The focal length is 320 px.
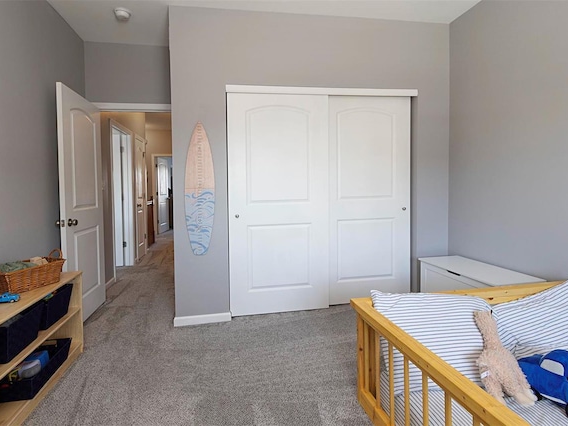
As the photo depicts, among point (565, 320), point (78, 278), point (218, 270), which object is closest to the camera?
point (565, 320)

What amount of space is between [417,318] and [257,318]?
5.24 feet

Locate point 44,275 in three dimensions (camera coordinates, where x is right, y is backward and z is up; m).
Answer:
(-1.39, -1.85, -0.36)

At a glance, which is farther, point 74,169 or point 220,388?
point 74,169

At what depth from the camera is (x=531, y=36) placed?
214 cm

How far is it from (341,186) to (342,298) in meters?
1.03

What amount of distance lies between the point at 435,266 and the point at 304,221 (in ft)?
3.66

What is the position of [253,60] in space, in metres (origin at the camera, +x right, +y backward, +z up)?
(-0.25, -2.62, 1.24)

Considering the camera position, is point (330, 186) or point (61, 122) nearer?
point (61, 122)

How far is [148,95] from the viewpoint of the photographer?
10.3 feet

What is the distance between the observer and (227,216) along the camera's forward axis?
2.65 m

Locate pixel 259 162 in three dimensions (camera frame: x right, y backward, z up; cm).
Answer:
(-20, -269, 42)

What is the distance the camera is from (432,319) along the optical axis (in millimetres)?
1373

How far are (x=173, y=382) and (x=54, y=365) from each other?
67 cm

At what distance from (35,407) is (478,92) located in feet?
11.7

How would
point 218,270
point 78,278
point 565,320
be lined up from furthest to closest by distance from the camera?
point 218,270, point 78,278, point 565,320

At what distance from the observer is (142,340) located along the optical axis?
2.31 metres

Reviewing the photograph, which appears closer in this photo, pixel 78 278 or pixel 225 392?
pixel 225 392

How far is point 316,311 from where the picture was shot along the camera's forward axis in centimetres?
281

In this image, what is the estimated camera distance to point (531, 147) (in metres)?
2.17

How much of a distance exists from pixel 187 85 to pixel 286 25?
3.17 ft

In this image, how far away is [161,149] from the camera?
7665 millimetres

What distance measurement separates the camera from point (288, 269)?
2804 millimetres
